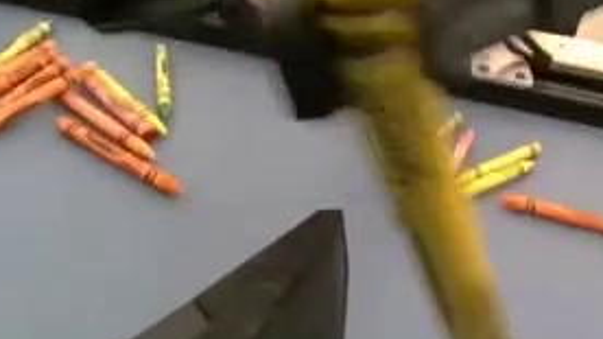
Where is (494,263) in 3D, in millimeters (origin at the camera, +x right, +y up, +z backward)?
(107, -52, -384)

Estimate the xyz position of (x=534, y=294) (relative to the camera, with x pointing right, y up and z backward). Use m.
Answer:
(0.124, -0.066, -0.367)

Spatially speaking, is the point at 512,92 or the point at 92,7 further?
the point at 512,92

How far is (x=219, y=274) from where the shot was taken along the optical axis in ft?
1.159

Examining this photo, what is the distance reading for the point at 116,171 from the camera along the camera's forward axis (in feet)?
1.350

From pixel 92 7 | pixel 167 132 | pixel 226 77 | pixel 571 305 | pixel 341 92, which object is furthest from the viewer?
pixel 226 77

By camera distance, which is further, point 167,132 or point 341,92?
point 167,132

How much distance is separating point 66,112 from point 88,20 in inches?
11.70

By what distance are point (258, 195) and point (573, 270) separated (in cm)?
18.3

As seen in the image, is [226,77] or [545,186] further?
[226,77]

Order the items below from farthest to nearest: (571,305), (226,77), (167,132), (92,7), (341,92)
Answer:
1. (226,77)
2. (167,132)
3. (571,305)
4. (92,7)
5. (341,92)

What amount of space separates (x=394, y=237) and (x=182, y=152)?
0.449ft

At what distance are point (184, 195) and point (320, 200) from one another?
0.244ft

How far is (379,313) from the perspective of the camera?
343 mm

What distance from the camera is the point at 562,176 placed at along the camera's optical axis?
0.470 metres

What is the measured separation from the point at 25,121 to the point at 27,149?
2.8 centimetres

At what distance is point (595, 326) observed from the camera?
350mm

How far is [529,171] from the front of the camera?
46.9 centimetres

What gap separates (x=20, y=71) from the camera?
1.525 feet

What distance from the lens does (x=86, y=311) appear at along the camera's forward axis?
12.81 inches

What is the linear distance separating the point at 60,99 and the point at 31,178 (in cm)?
7.5

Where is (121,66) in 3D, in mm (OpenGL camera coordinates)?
(-121, 72, -510)

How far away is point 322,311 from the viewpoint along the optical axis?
9.3cm
